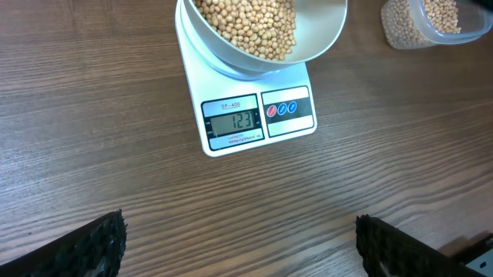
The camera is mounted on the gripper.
Tell me the along-axis distance from the gripper's tips to the scale at (251, 119). (Unit: metres)
0.203
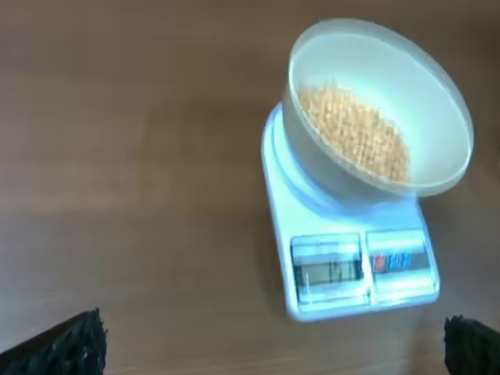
Tell me the along-axis distance from the gripper's tips to the bowl at (437, 136). (Unit: metres)
0.264
